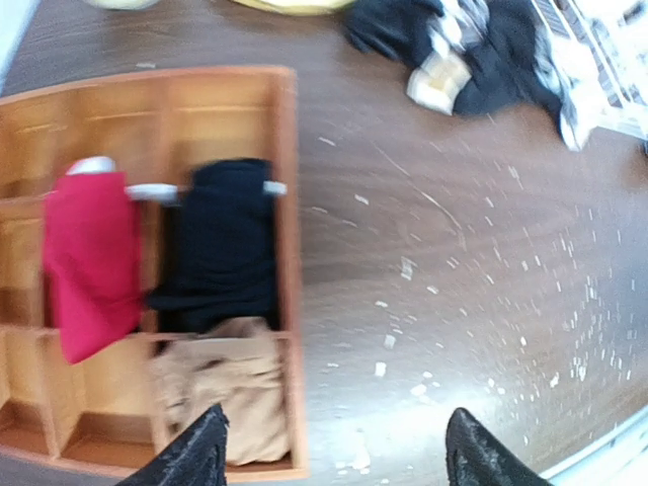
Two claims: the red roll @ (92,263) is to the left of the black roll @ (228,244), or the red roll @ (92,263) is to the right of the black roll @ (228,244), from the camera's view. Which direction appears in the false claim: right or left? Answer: right
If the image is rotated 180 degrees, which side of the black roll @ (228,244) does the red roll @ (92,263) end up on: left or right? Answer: right
